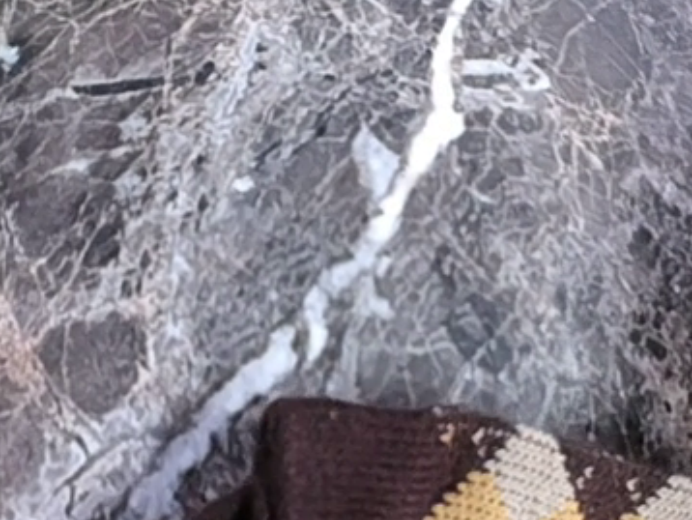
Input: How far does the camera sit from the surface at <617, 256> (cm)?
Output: 12.6
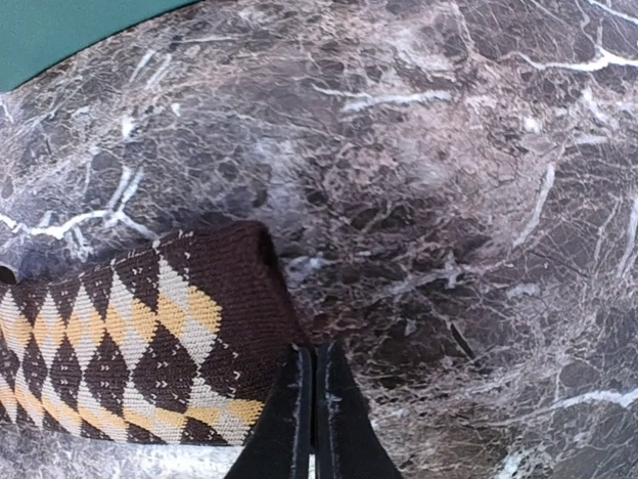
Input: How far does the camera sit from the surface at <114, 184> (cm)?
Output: 15.5
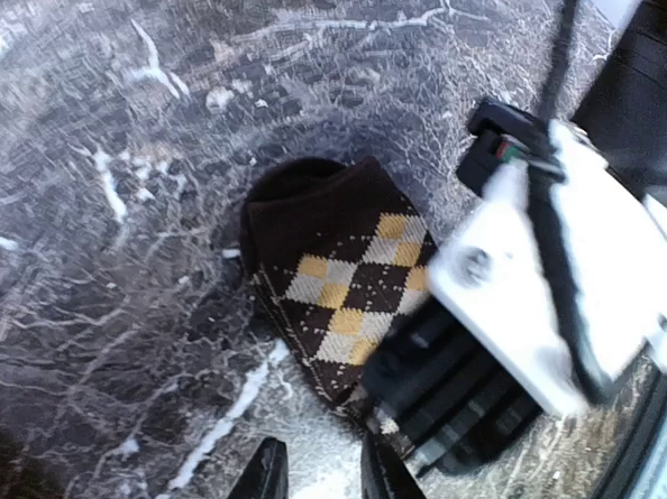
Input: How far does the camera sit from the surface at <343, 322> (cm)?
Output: 15.6
